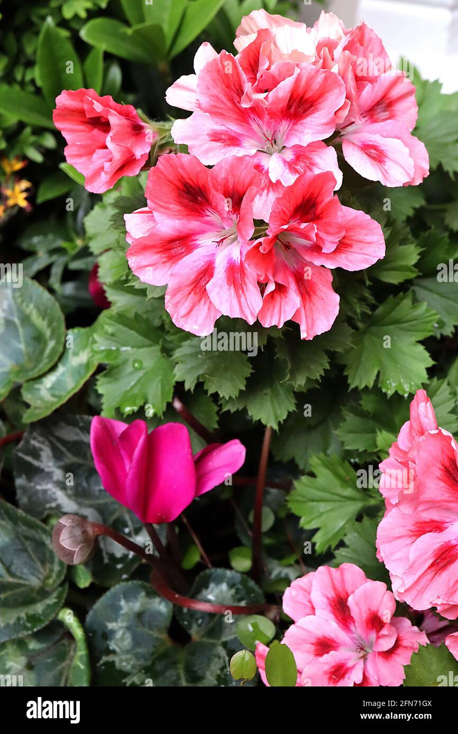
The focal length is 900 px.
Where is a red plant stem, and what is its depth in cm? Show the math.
Location: (170, 592)
Opposite edges: (92, 532), (277, 613)
Size in the image = √((277 - 92)² + (613 - 532)²) = 202 px
Physical size ≈ 7.2 cm
Distance from the camera = focal length × physical size / size in the image = 900 × 7.2 / 202 = 32.1 cm
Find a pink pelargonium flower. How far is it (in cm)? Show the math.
Location: (198, 239)
Opposite edges: (192, 156), (205, 335)
Size in the image = √((205 - 192)² + (335 - 156)²) = 179 px
Physical size ≈ 5.2 cm
Distance from the camera = focal length × physical size / size in the image = 900 × 5.2 / 179 = 26.1 cm
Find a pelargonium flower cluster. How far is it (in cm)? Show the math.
Location: (256, 171)
Opposite edges: (130, 265), (395, 69)
Size in the image = √((395 - 130)² + (265 - 69)²) = 330 px
Physical size ≈ 9.5 cm
Distance from the camera = focal length × physical size / size in the image = 900 × 9.5 / 330 = 25.9 cm
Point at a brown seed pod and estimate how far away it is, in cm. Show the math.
Location: (73, 539)
Opposite edges: (70, 515), (76, 564)
Size in the image = √((76 - 70)² + (564 - 515)²) = 49 px
Physical size ≈ 1.6 cm
Distance from the camera = focal length × physical size / size in the image = 900 × 1.6 / 49 = 29.4 cm
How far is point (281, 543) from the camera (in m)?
0.37
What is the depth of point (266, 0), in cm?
43.0
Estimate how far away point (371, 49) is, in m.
0.28
